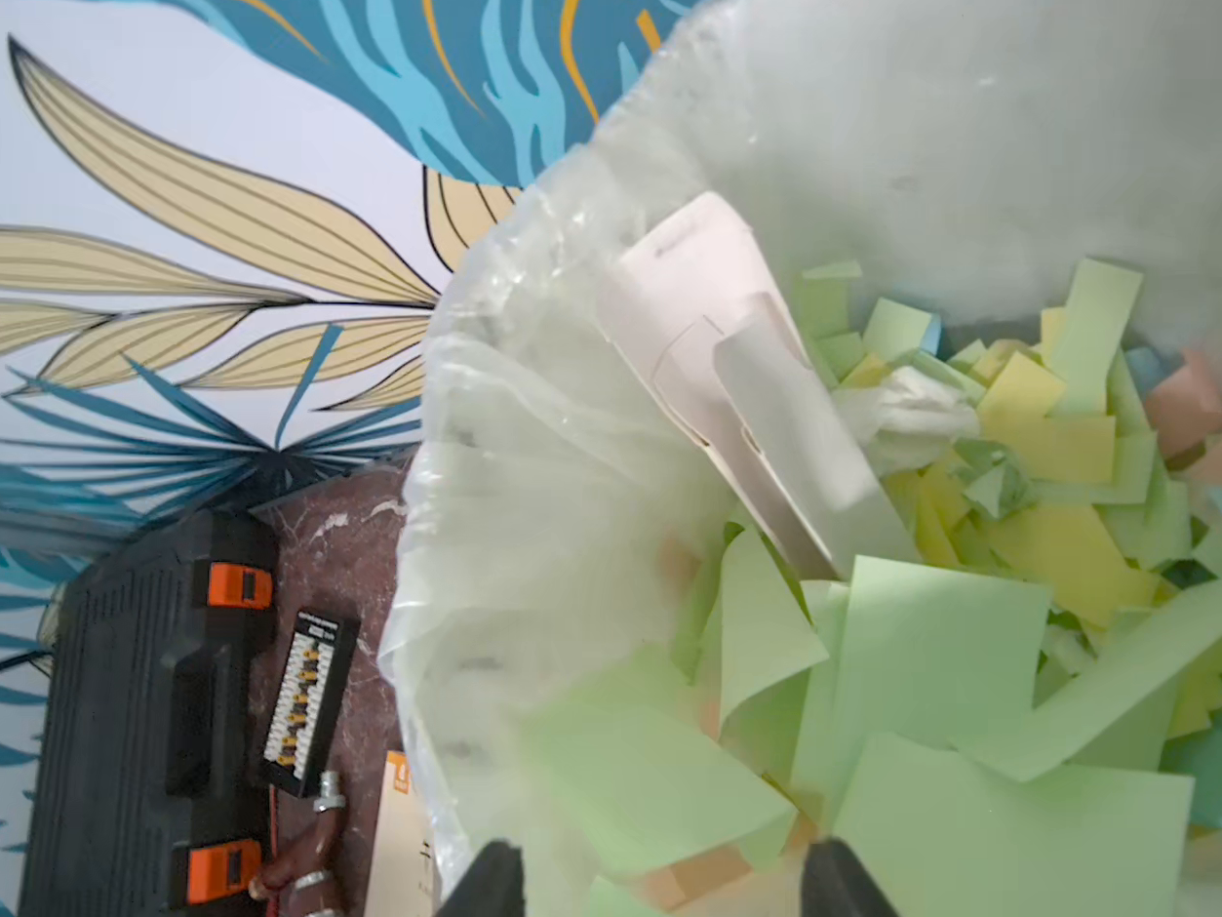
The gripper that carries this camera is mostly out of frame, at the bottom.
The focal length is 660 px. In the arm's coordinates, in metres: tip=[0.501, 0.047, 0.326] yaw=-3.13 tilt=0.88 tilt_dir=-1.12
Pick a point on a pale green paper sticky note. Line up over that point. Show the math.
Pale green paper sticky note: pixel (1056, 725)
Where the gripper would land: (831, 805)
Offset right in the picture ≈ 0.055 m
Offset up in the picture ≈ 0.019 m
Picture right, in the arm's axes = (cos(yaw), sin(yaw)) = (cos(-3.13), sin(-3.13)) = (-1.000, -0.012)
Picture up, in the arm's axes = (-sin(yaw), cos(yaw)) = (0.012, -1.000)
Move = offset right × picture right + offset up × picture up = 0.055 × (-1.000, -0.012) + 0.019 × (0.012, -1.000) = (-0.055, -0.020) m
New position = tip + move = (0.501, 0.047) + (-0.055, -0.020) = (0.446, 0.027) m
Distance to move = √((-0.055)² + (-0.020)²) = 0.059 m
Already lined up (within 0.02 m)? 0.059 ≥ 0.02, so no
